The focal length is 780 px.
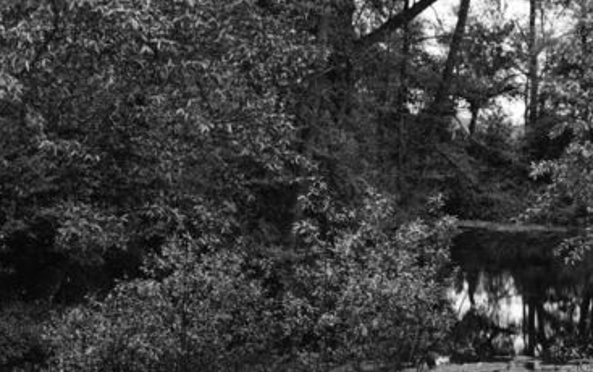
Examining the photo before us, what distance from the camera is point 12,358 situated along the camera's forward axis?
13385 millimetres

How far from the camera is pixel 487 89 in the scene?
96.5 ft

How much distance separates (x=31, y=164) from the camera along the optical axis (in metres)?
9.16

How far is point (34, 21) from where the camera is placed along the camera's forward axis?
19.1 feet

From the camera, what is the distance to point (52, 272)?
15.5 meters

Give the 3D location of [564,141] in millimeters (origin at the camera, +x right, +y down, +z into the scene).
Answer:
(11110, -1849, 31303)

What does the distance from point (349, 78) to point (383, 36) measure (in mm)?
1216

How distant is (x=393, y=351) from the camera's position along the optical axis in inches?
317

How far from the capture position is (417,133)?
2090cm

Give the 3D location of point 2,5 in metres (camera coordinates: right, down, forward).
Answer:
(-2.12, -1.31, 5.95)

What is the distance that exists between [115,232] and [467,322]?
11.1 meters

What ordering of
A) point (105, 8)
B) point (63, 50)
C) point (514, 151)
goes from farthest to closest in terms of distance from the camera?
point (514, 151) → point (63, 50) → point (105, 8)

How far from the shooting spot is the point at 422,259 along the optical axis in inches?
364

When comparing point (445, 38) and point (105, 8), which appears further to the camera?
point (445, 38)

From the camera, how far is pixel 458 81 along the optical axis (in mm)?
25711

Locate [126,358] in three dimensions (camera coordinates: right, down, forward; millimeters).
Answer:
(-1736, 1784, 8272)

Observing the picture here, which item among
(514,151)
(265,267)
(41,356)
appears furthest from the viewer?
(514,151)

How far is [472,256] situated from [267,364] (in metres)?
20.5

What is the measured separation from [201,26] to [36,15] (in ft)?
5.11

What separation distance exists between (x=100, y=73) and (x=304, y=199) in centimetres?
300

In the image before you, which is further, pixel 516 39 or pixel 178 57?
pixel 516 39

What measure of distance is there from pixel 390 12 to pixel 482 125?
76.7ft

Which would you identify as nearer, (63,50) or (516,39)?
(63,50)
